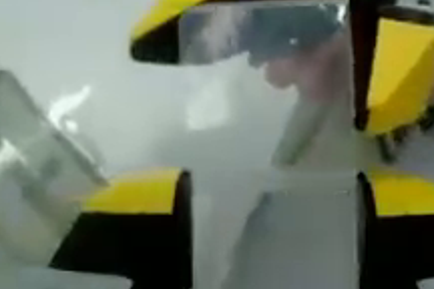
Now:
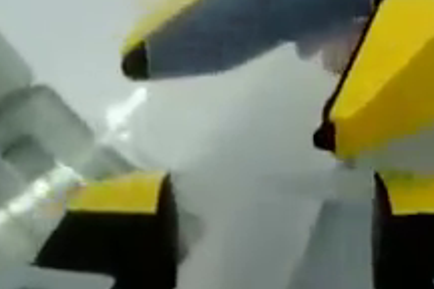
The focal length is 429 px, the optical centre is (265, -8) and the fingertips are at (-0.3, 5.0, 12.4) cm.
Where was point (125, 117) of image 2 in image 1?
[71, 110]
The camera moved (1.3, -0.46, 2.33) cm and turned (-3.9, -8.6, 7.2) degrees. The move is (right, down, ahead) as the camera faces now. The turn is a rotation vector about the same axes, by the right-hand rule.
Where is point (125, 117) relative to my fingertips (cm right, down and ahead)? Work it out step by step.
In image 1: (71, 110)
Lens distortion: too large to triangulate
Estimated depth ≈ 27.5 cm
Right of the camera ≈ -9.6 cm
Down from the camera ≈ 8.6 cm
Offset = (right, down, depth) - fingertips = (-9.6, 8.6, 27.5) - (-0.3, 5.0, 12.4) = (-9.3, 3.6, 15.1) cm
Between the fingers? no
